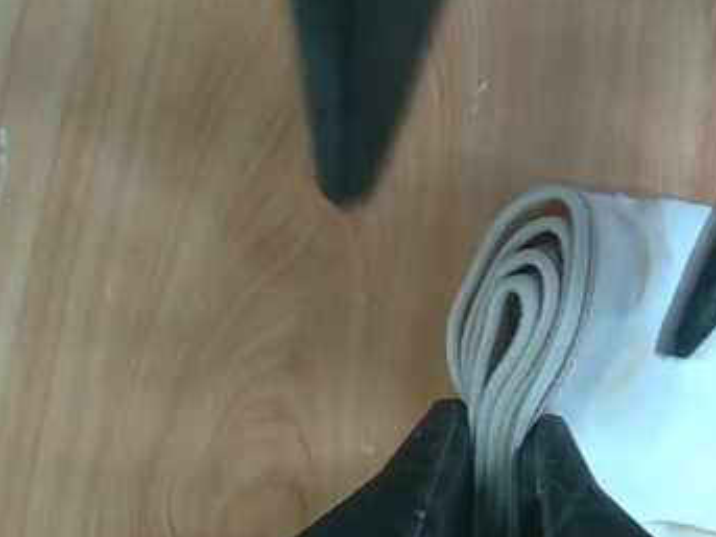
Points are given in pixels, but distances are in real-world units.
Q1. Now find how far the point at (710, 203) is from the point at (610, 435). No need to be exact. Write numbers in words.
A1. Sixty-four millimetres.

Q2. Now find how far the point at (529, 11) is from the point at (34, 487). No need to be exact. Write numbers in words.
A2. One hundred thirty millimetres.

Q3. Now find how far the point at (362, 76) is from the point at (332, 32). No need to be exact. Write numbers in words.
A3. Eleven millimetres.

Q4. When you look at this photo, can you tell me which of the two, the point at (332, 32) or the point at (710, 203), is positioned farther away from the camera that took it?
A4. The point at (710, 203).

